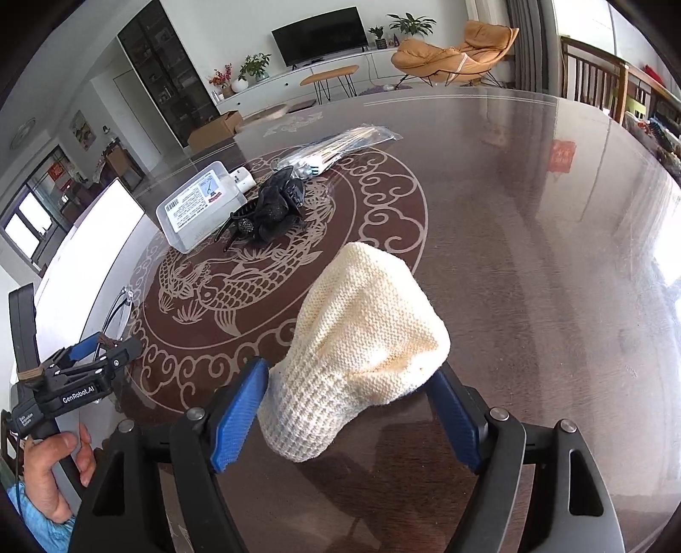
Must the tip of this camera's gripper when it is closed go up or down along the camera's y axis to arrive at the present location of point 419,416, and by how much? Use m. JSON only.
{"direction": "down", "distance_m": 0.023}

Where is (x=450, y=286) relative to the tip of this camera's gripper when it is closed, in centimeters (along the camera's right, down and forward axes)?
(6.0, -4.0, 1.5)

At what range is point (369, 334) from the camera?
0.336ft

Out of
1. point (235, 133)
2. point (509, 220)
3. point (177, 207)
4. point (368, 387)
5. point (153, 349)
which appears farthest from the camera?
point (235, 133)

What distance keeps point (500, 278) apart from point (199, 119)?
3650 mm

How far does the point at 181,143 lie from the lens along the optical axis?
2.623 meters

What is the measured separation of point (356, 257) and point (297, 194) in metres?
0.127

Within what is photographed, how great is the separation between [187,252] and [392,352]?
0.241 m

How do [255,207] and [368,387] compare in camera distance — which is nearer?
[368,387]

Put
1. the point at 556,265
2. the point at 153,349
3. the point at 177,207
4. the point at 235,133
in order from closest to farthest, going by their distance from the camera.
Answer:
the point at 556,265 < the point at 153,349 < the point at 177,207 < the point at 235,133

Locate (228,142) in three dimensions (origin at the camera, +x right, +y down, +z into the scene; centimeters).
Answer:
(-24.5, -31.1, 44.2)

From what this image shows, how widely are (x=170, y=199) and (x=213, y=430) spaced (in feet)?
0.817

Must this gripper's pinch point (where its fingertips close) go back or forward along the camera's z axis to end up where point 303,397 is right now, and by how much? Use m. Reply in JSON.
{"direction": "back", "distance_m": 0.028}

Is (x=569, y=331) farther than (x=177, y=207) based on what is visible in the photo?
No

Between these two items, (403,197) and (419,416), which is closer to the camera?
(419,416)

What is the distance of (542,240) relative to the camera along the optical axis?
0.142m

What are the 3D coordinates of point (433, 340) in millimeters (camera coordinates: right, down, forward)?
(34, 19, 98)

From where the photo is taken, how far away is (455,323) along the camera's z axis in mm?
132

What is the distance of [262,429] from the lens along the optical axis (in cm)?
11.1

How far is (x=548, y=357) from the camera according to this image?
0.345 ft

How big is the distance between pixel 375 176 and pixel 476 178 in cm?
9.1

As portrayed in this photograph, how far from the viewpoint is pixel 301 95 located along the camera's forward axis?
83.19 inches

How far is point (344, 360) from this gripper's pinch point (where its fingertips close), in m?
0.029

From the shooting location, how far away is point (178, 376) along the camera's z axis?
161 mm

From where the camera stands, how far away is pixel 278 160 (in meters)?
0.299

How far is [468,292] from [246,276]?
15.9cm

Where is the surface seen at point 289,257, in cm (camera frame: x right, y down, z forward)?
(-4.2, -2.5, 19.2)
